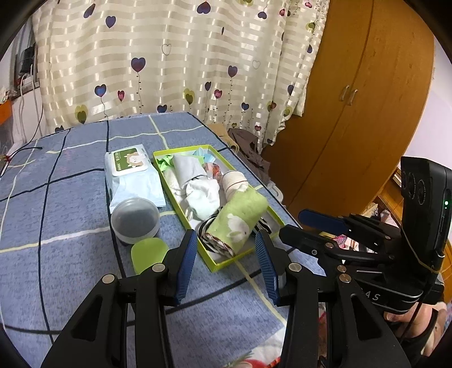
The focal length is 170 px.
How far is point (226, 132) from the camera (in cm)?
73.3
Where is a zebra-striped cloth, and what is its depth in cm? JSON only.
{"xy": [208, 226], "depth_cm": 26.9}
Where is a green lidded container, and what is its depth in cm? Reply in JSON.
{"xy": [148, 253], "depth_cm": 17.6}
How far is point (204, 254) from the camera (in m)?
0.234
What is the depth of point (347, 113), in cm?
67.6
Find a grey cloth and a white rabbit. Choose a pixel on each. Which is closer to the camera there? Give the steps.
Grey cloth: pixel (189, 167), depth ~ 30.4 cm
White rabbit: pixel (240, 221), depth ~ 25.2 cm
Comparison: 25.2 < 30.4
Closer to the camera: white rabbit
